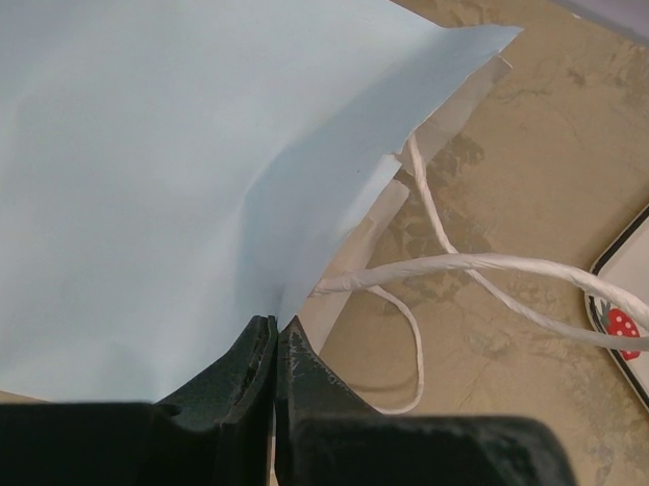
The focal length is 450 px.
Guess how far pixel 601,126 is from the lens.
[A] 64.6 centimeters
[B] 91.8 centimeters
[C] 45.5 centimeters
[C]
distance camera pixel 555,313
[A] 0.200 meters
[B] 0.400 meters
[B]
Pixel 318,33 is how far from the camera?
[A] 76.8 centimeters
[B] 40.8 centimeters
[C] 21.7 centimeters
[C]
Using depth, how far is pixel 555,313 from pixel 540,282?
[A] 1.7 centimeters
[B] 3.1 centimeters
[B]
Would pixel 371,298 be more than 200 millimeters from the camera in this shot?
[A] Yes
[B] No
[A]
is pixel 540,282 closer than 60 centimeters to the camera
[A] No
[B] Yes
[B]
